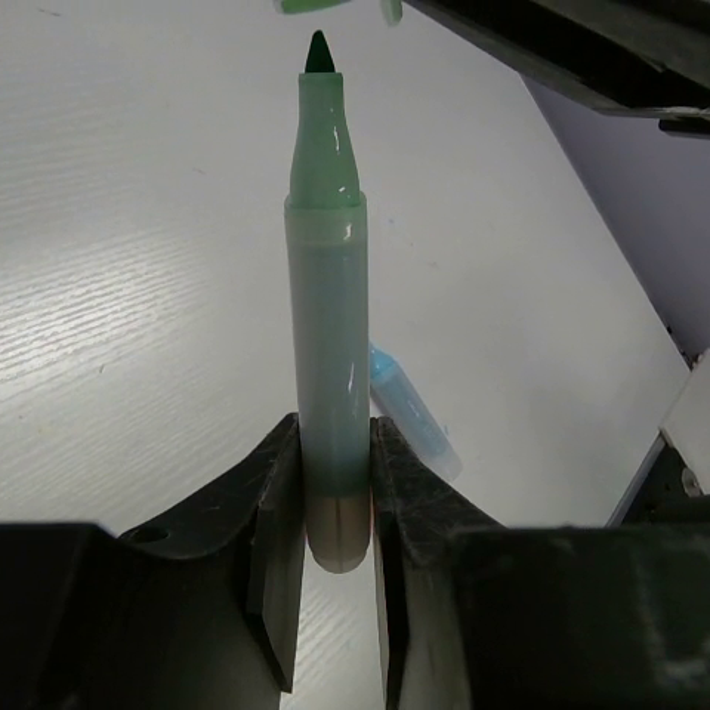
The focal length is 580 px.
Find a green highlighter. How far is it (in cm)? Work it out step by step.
Position in the image: (326, 213)
Edges: (292, 303), (367, 300)
Apparent span = √((367 - 292)² + (303 - 300)²) = 75 px
True span ≈ 1.3 cm
Depth = focal length × true span / apparent span = 580 × 1.3 / 75 = 10.1 cm
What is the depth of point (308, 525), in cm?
9.6
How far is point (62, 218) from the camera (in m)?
0.271
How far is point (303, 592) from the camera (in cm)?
9.1
